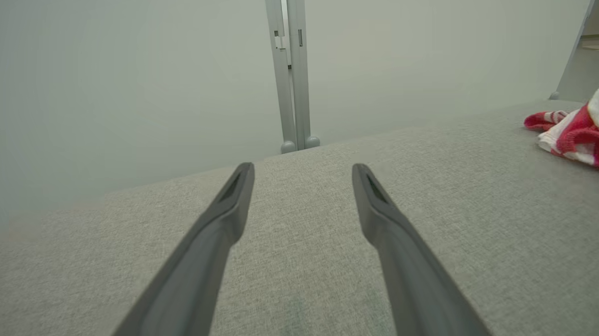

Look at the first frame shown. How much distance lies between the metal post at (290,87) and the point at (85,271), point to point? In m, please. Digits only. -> 0.501
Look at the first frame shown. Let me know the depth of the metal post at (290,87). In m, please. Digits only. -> 0.573
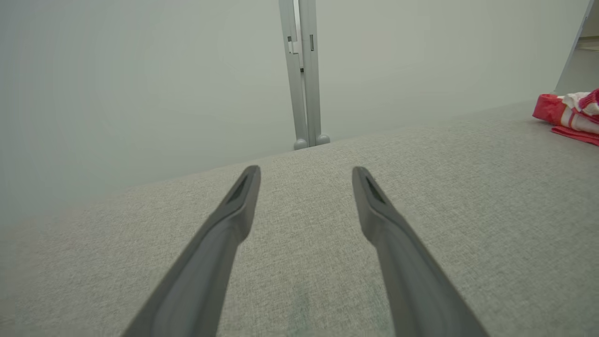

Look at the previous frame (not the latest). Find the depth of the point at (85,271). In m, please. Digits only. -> 0.181
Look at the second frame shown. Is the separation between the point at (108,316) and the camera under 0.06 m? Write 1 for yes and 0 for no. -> 0
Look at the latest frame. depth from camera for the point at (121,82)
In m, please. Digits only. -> 0.477
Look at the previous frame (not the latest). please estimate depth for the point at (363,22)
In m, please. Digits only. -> 0.539
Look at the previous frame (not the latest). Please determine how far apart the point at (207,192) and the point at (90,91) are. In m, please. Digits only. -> 0.410
